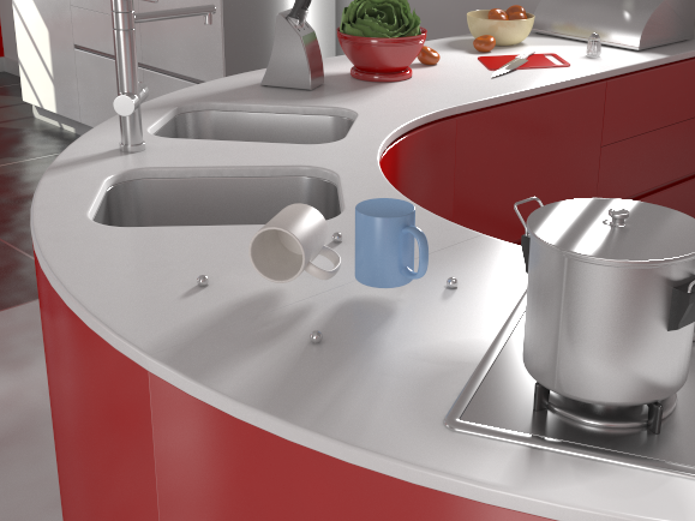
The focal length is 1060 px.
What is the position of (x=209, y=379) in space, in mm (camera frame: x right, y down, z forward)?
(-156, 135, 1219)

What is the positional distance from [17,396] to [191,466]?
186cm

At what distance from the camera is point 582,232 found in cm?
108

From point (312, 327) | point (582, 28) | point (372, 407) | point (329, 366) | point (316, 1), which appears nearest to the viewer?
point (372, 407)

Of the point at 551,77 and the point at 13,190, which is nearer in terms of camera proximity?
the point at 551,77

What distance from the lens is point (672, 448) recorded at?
1069mm

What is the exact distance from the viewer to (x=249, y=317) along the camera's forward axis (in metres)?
1.37

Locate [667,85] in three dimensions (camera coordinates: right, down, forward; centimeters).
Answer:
(93, -51, 303)

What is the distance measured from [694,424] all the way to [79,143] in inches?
55.2

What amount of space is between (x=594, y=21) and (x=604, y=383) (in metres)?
2.29

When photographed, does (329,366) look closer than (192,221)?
Yes

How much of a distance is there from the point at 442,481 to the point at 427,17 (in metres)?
3.22

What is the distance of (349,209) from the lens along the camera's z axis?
1759 millimetres

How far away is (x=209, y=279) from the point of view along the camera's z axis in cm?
149

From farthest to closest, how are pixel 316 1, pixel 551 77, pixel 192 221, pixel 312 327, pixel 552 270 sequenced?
pixel 316 1
pixel 551 77
pixel 192 221
pixel 312 327
pixel 552 270

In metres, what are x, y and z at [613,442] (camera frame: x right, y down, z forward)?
(0.27, 0.19, 1.08)

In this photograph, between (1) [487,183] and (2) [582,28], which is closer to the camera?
(1) [487,183]

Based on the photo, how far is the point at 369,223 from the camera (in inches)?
54.4

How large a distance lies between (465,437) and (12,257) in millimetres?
3119

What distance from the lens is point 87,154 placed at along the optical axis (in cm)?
205

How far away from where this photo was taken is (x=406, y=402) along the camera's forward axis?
3.83ft

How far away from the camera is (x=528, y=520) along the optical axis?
1.01 meters

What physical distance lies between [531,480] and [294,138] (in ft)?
5.02
